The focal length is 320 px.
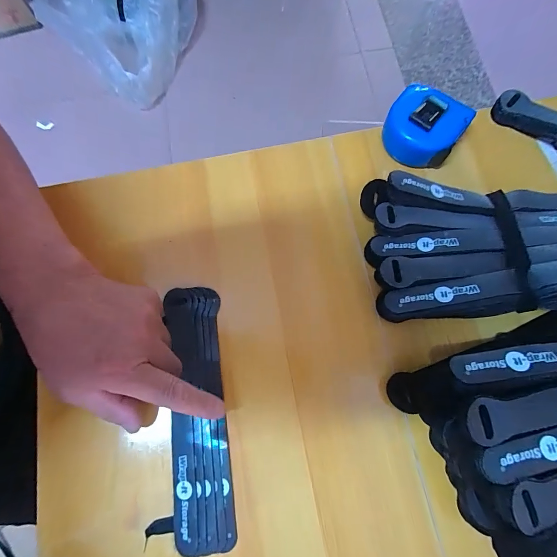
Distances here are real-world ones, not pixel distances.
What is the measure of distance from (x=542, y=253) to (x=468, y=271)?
0.051 m

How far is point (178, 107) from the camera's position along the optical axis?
3.316 ft

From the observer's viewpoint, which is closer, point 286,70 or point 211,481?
point 211,481

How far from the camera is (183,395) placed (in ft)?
0.740

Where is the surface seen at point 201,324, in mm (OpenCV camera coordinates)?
(-68, 41, 284)

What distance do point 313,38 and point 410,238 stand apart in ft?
3.558

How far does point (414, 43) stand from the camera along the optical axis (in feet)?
3.295

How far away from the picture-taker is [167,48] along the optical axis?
0.918 metres

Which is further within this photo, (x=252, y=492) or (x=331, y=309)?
(x=331, y=309)

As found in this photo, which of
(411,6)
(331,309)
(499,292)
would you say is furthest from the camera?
(411,6)

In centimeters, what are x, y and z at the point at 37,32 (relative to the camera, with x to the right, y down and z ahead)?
(-71.1, -72.9, 95.8)

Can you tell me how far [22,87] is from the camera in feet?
3.313

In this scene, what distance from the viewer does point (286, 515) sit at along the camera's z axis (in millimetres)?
249

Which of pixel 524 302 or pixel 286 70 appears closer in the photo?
pixel 524 302

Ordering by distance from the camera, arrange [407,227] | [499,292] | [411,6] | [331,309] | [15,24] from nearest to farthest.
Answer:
1. [499,292]
2. [407,227]
3. [331,309]
4. [15,24]
5. [411,6]

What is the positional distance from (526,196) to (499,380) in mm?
170

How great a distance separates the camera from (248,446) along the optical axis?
26.1 cm

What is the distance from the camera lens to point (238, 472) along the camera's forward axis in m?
0.254

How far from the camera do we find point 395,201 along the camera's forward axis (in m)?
0.274

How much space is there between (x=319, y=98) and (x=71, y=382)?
1127 millimetres

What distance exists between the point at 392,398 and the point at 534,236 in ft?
0.543

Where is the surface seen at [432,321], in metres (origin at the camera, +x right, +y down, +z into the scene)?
(0.134, 0.037, 0.282)

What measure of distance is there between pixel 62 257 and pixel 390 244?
0.254m
